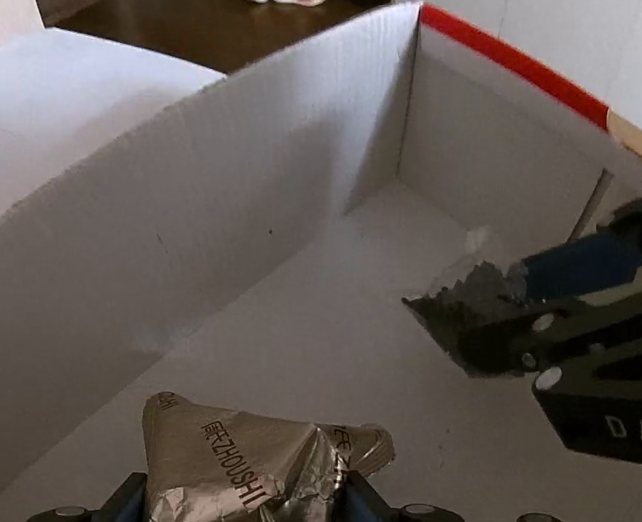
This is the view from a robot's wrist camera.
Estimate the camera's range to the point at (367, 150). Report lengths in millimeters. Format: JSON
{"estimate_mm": 265}

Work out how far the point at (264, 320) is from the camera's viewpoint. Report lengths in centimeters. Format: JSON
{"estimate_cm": 23.6}

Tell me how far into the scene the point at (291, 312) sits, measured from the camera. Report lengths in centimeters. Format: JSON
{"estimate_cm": 23.9}

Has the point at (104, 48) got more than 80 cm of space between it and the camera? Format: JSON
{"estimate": false}

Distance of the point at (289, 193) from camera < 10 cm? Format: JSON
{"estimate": false}

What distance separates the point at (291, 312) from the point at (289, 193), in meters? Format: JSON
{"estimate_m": 0.052}

